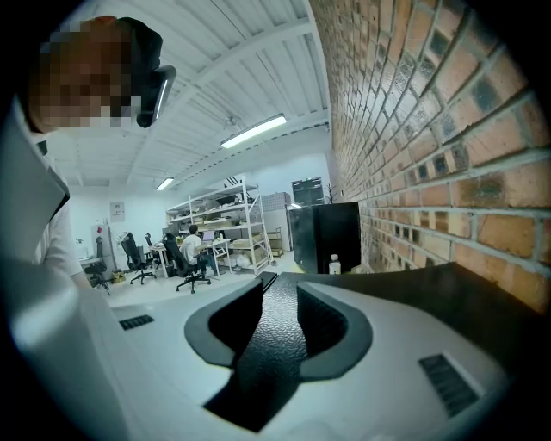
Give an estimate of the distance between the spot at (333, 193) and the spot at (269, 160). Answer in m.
~1.86 meters
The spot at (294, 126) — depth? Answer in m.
~2.24 meters
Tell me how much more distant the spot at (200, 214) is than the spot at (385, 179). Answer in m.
~2.60 meters
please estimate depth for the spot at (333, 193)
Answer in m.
~3.28 meters
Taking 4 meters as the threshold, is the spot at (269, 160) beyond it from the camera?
no
